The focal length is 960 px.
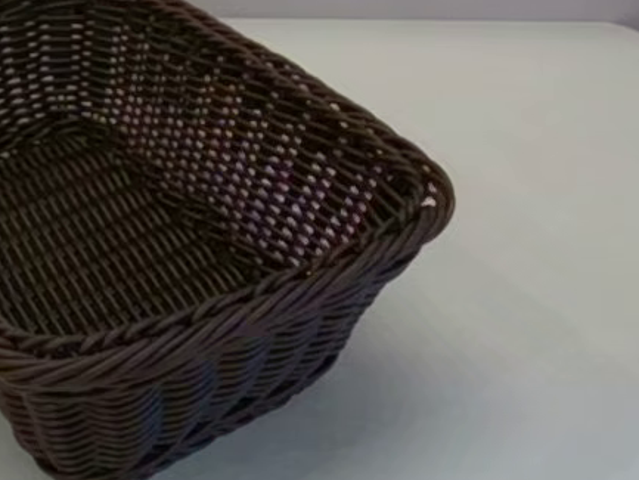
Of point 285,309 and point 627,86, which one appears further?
point 627,86

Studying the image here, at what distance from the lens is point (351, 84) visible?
65.4 centimetres

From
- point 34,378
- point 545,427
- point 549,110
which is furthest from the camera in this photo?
point 549,110

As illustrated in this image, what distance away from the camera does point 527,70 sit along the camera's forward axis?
2.268ft

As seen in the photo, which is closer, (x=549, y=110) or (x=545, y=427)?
(x=545, y=427)

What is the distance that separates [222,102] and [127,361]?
21.2 cm

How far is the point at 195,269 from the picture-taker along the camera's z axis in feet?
1.506

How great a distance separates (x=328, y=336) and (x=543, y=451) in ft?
0.349

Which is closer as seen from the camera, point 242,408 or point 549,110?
point 242,408

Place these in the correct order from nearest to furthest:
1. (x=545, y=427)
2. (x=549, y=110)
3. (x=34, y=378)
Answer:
1. (x=34, y=378)
2. (x=545, y=427)
3. (x=549, y=110)

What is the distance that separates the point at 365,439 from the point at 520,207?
201 mm

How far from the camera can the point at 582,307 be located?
1.575 ft

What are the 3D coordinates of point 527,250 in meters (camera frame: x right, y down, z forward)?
(0.106, 0.007, 0.516)

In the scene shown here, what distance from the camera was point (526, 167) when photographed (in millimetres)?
582

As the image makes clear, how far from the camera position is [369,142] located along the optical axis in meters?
0.401

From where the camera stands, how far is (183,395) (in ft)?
1.085

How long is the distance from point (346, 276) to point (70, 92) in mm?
289

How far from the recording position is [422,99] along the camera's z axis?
0.646m

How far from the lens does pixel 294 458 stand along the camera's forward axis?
38.4cm

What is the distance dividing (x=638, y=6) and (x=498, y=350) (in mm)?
393

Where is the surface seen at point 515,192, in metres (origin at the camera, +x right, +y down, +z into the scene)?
(0.108, -0.025, 0.560)

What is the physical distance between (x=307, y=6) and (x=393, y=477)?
43.7 cm

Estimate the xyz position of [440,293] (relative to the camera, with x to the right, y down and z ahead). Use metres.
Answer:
(0.058, 0.027, 0.481)
